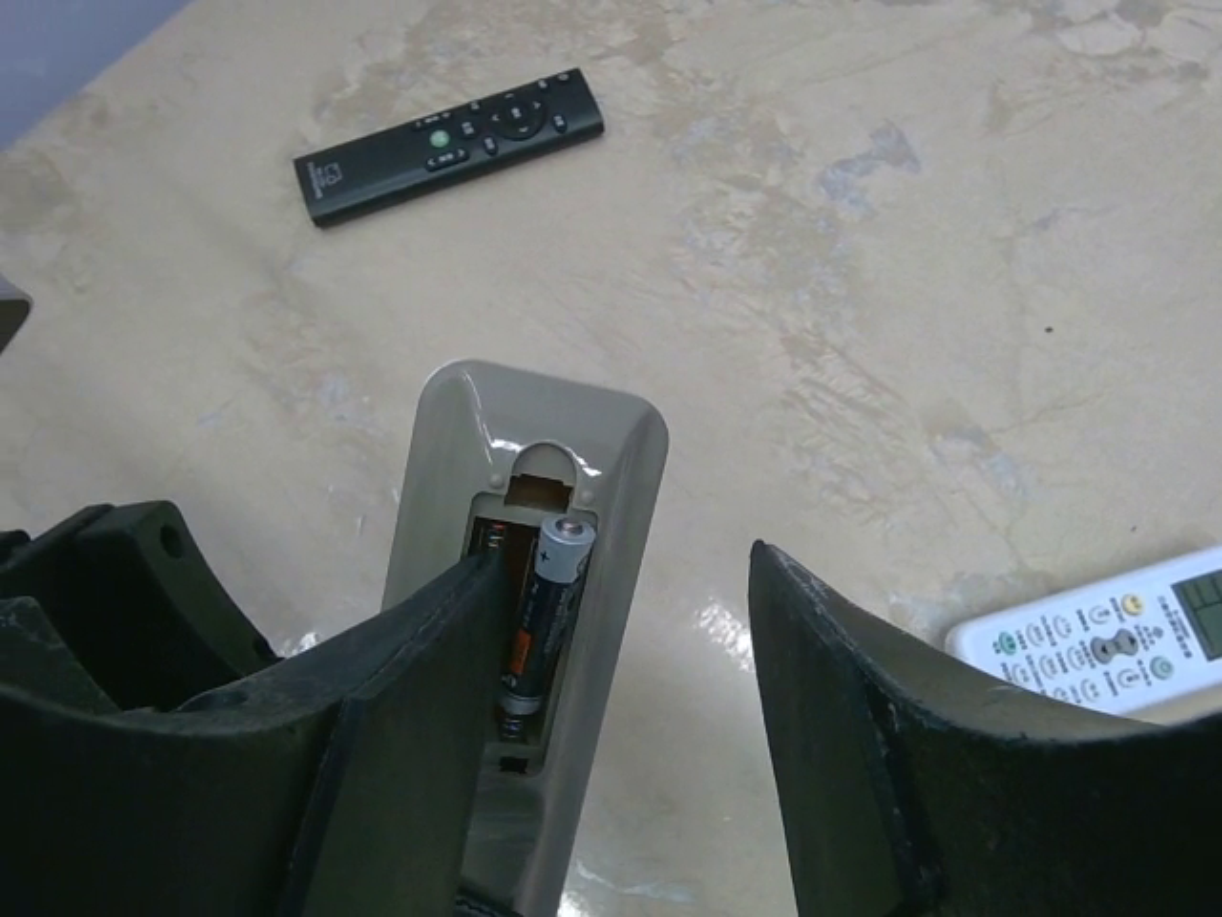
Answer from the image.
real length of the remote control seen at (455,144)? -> ~148 mm
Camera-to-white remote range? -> ~287 mm
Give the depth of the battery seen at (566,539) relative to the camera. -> ~137 mm
